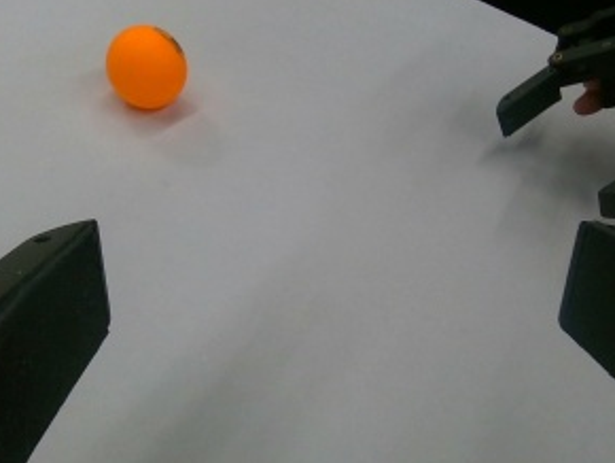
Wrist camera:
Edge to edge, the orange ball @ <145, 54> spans 3.8 centimetres.
